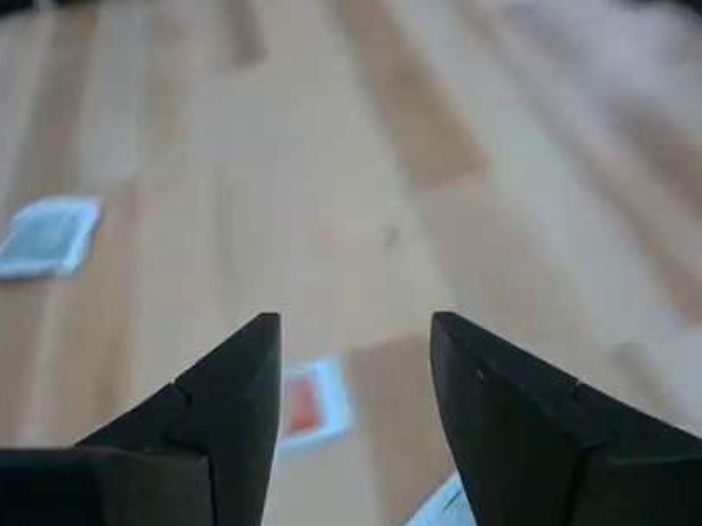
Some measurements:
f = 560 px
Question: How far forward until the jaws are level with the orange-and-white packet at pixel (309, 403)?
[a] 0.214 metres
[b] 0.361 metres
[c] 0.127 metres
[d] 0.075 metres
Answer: [d] 0.075 metres

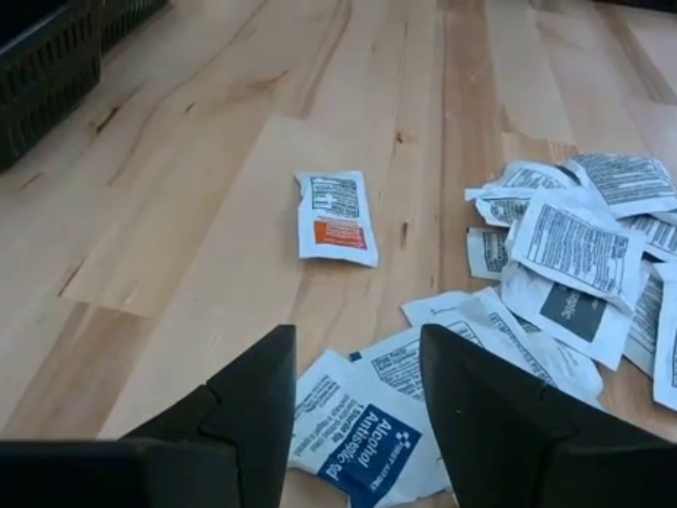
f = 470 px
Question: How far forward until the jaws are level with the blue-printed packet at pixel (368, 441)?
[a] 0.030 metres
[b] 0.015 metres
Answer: [b] 0.015 metres

